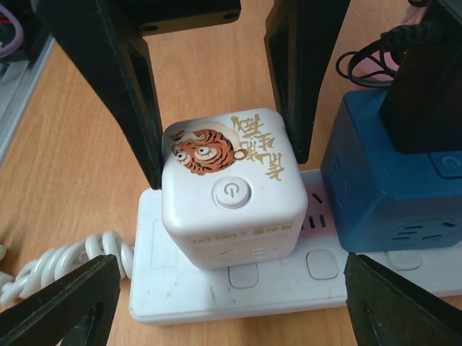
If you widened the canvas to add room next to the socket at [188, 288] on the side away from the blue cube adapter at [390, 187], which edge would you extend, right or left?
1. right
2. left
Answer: 2.
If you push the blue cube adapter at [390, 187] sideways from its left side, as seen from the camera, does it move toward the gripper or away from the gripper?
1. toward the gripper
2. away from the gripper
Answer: 2.
